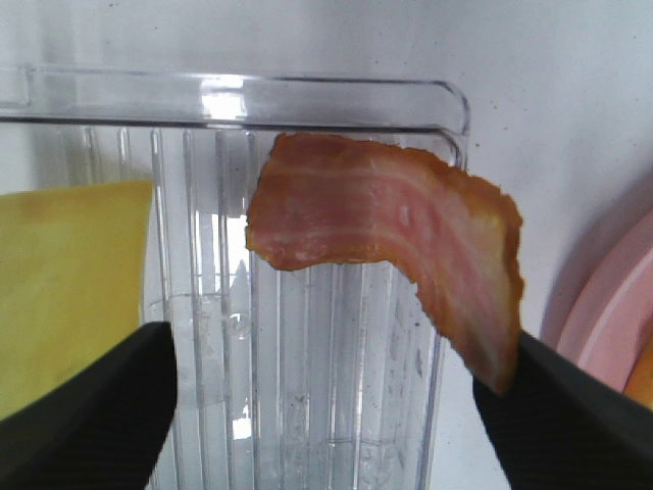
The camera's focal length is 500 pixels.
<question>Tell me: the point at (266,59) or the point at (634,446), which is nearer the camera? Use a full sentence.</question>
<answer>In the comparison between the point at (266,59) and the point at (634,446), the closer to the camera is the point at (634,446).</answer>
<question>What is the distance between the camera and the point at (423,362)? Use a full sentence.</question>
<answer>The range from the camera to the point at (423,362) is 21.3 centimetres.</answer>
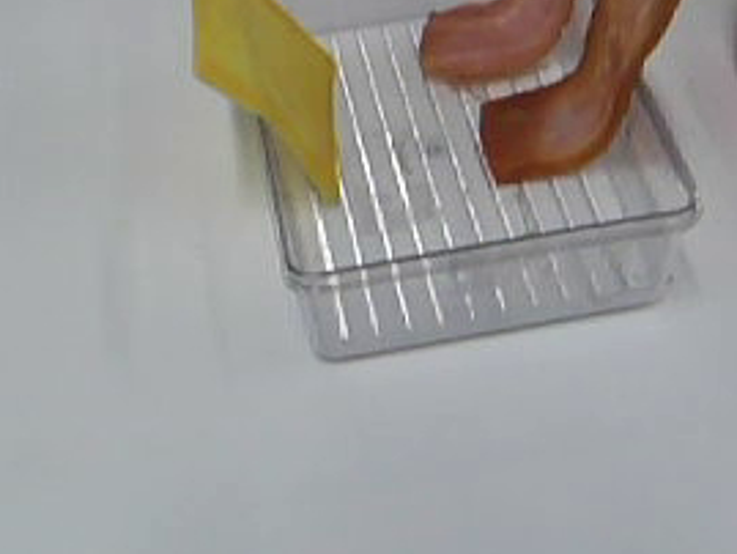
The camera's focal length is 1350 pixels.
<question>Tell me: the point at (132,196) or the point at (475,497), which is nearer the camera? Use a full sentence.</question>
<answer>In the comparison between the point at (132,196) and the point at (475,497), the closer to the camera is the point at (475,497).</answer>
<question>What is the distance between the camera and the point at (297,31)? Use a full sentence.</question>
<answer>The range from the camera to the point at (297,31) is 53.1 centimetres.</answer>
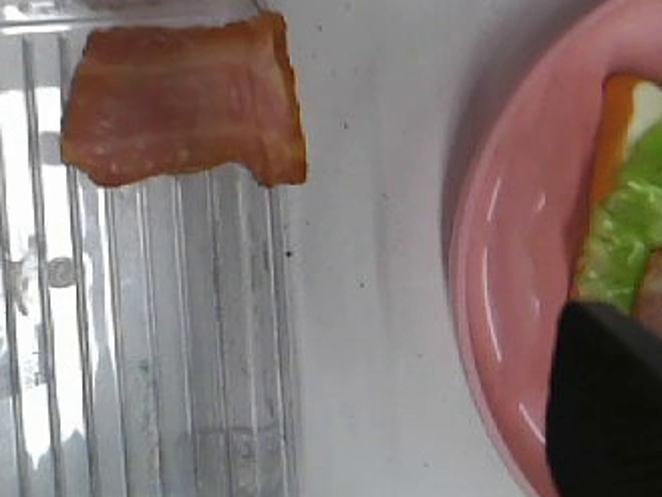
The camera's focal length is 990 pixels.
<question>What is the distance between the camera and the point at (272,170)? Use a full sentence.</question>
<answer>The range from the camera to the point at (272,170) is 24.9 centimetres.</answer>
